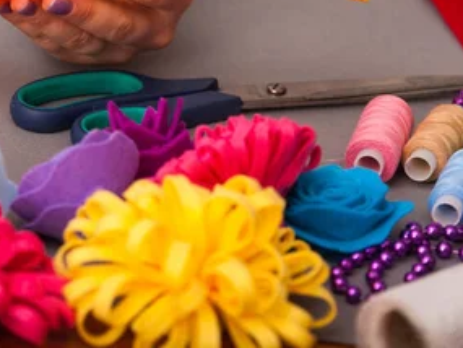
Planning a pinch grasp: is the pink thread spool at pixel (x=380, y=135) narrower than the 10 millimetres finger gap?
No.
